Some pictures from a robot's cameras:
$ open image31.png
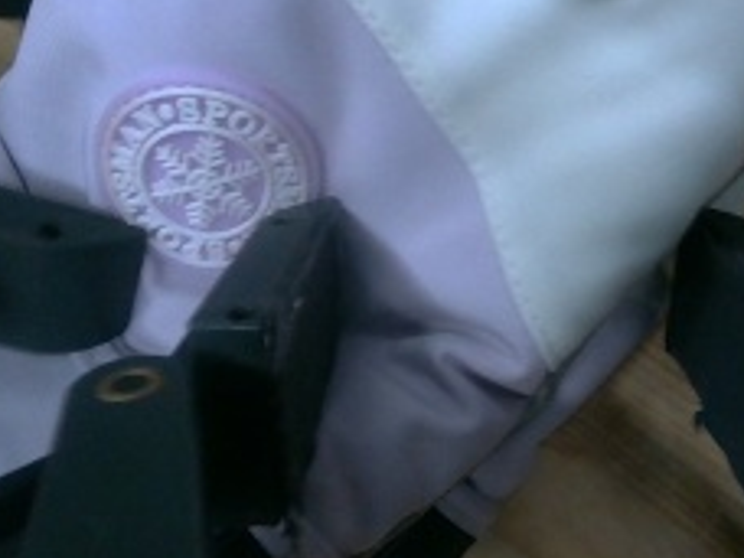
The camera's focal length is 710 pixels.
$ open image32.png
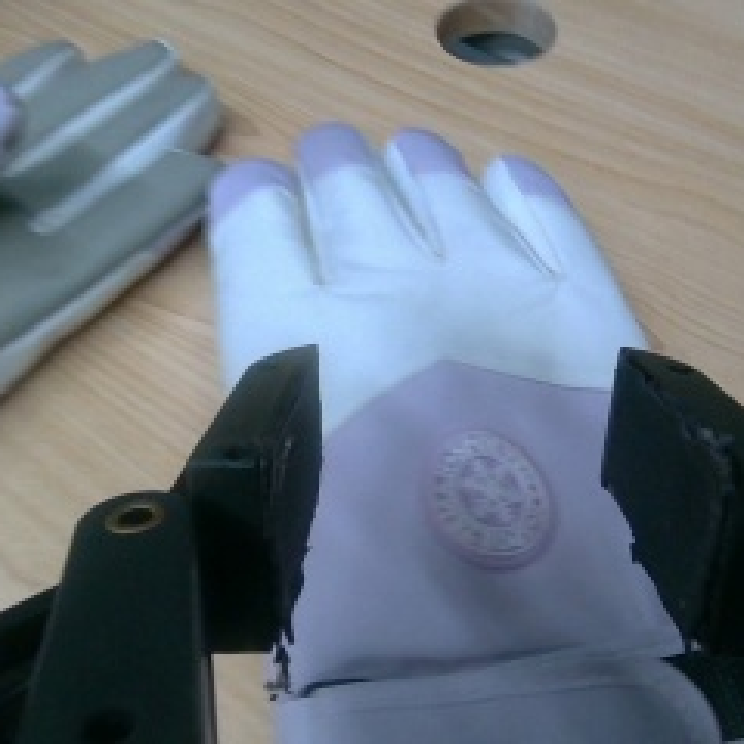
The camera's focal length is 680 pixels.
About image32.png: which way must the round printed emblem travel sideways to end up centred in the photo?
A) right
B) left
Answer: B) left
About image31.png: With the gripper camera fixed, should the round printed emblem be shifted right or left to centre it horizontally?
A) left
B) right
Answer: B) right
